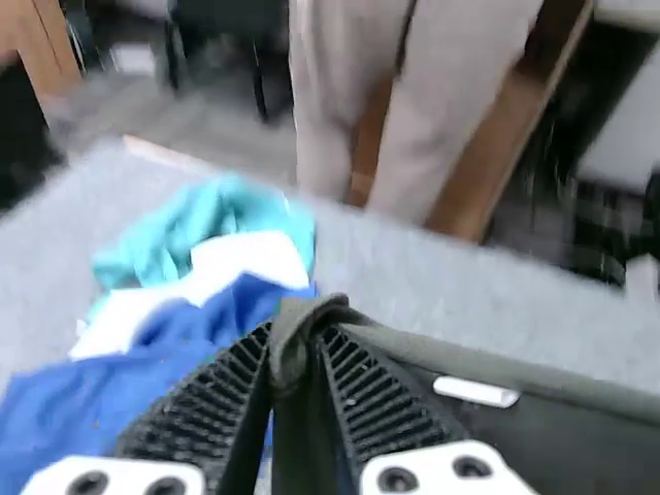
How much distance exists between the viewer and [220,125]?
5.717ft

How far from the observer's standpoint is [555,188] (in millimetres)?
1504

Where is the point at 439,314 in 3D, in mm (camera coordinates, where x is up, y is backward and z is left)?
(-71, -462, -121)

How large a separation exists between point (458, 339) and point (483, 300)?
5.4 cm

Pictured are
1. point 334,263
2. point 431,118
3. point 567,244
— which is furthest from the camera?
point 567,244

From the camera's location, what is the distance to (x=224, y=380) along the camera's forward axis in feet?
0.335

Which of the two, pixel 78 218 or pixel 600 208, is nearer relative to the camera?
pixel 78 218

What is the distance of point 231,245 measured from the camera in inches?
19.42

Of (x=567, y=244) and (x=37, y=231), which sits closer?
(x=37, y=231)

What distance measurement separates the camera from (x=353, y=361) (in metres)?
0.107

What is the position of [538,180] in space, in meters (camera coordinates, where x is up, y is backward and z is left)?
(0.199, -1.532, -0.722)

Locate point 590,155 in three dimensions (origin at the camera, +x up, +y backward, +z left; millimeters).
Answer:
(261, -1414, -820)

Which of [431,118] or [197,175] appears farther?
[431,118]

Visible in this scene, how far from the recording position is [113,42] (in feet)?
6.832

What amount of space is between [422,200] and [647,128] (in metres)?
0.890

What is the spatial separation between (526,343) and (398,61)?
0.437 m

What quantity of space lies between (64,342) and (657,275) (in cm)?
109.3

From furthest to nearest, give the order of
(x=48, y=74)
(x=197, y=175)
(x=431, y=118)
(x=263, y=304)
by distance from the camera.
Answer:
(x=48, y=74) → (x=431, y=118) → (x=197, y=175) → (x=263, y=304)

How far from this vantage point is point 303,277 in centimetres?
47.5

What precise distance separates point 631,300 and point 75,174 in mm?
640

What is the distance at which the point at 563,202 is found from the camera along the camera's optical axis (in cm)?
146.3

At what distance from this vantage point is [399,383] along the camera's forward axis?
9.6 cm

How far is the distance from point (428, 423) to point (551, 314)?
433 millimetres
